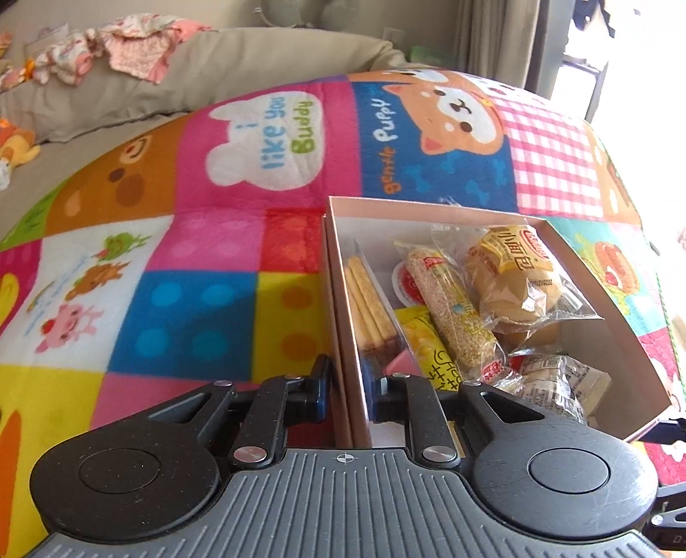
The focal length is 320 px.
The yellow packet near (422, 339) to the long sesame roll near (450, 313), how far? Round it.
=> ~2 centimeters
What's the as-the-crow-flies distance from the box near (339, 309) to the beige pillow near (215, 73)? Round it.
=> ~95 centimeters
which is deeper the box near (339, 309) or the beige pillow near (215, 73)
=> The beige pillow
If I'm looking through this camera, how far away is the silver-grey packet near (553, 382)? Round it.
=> ~14 centimeters
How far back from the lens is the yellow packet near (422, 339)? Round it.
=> ~17 centimeters
